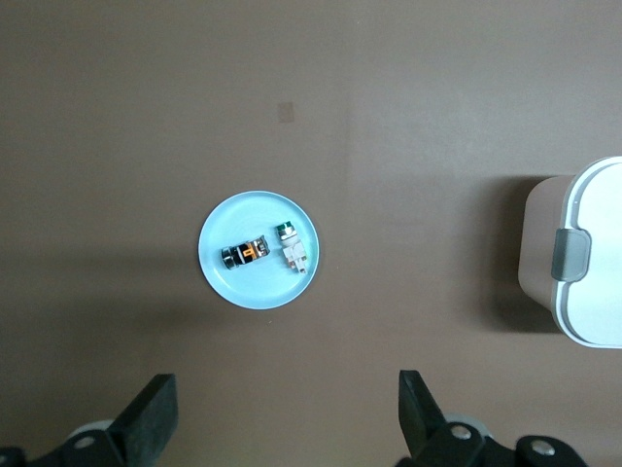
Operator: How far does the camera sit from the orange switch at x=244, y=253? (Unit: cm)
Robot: 55.8
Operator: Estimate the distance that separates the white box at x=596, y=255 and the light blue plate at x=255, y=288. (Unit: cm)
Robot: 46.2
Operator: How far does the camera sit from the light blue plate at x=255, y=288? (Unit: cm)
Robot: 59.8
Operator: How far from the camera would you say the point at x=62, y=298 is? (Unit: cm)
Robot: 59.7
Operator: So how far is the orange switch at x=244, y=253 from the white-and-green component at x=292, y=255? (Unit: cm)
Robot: 7.0
